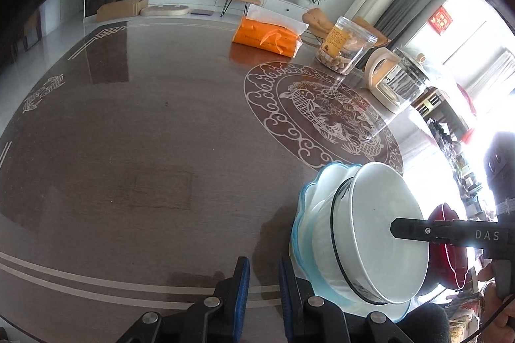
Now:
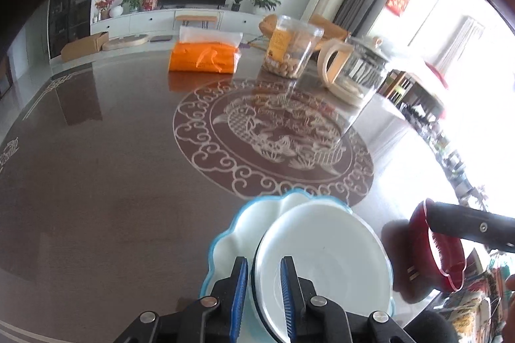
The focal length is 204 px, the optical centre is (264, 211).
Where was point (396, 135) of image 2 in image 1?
[421, 145]
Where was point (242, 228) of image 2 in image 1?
[321, 183]
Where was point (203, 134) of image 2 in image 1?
[272, 105]
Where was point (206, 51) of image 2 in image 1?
[272, 32]
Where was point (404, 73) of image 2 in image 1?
[435, 89]
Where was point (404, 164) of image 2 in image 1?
[426, 171]
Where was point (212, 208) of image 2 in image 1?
[283, 167]
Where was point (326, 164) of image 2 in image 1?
[368, 154]
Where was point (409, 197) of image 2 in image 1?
[428, 200]
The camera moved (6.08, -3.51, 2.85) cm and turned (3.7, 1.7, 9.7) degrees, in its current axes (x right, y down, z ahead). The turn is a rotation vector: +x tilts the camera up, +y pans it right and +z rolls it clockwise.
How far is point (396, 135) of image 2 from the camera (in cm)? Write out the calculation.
Same point in image 1: (421, 145)
Lens distortion: too large to triangulate
Estimated depth ≈ 48.7 cm
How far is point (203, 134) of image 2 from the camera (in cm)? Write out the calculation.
Same point in image 1: (272, 105)
Lens distortion: too large to triangulate
Estimated depth ≈ 25.2 cm
